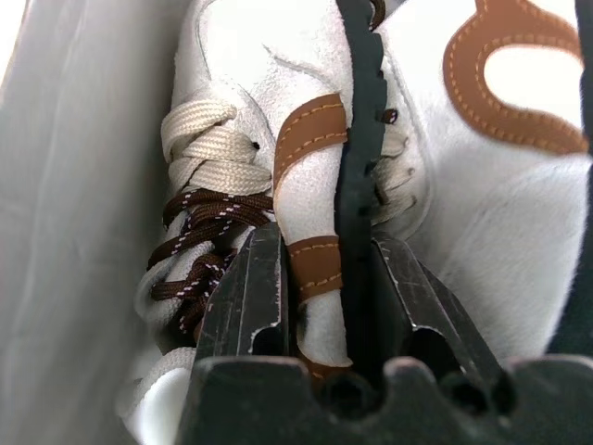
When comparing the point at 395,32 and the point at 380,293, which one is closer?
the point at 380,293

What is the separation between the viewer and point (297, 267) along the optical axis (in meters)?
0.078

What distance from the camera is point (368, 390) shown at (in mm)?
59

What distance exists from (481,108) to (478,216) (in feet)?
0.089

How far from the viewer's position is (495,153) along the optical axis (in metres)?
0.087

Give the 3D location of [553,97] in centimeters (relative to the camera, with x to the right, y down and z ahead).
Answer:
(6.0, -2.9, 8.5)

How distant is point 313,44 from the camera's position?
0.301ft

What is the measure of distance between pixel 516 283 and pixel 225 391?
66mm

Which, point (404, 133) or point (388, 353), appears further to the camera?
point (404, 133)

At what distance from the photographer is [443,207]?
95 mm

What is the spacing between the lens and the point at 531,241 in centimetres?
8.0

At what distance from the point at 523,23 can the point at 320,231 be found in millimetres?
71

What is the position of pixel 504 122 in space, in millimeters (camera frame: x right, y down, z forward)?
(50, -23, 87)

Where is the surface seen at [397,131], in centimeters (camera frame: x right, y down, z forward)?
(2.9, -2.5, 10.1)

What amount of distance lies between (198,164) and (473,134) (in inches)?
3.04

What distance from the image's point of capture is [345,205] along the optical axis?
0.082 metres

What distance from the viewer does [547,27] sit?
8.7 cm

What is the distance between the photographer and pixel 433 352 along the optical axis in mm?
66

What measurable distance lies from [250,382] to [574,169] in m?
0.078

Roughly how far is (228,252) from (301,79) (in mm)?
53

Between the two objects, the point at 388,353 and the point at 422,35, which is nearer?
the point at 388,353
